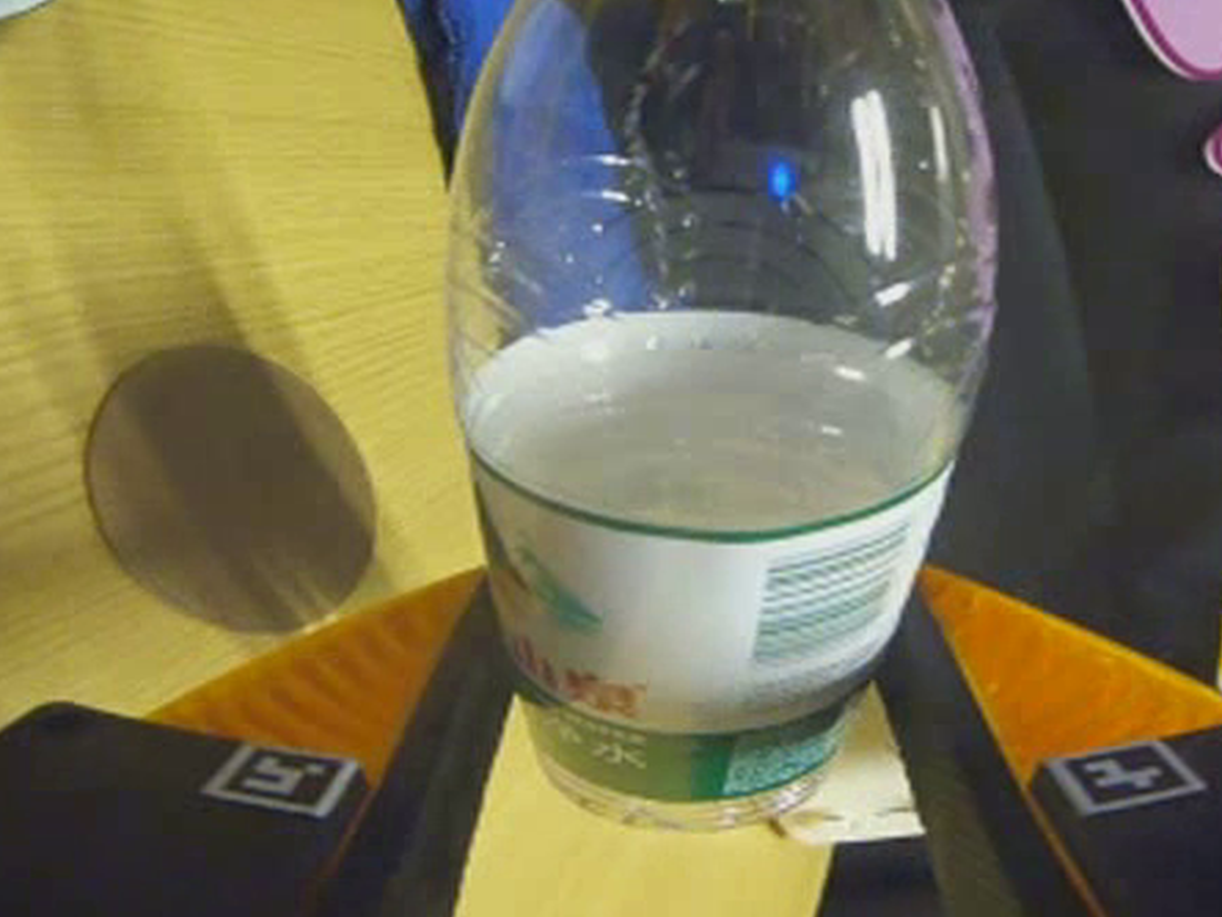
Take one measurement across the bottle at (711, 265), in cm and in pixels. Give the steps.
Real size ≈ 6.0 cm
Edges: (449, 265), (992, 265)
Size in the image = 992 - 449 = 543 px
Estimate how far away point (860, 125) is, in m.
0.085
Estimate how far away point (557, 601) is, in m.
0.106
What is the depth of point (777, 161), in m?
0.084
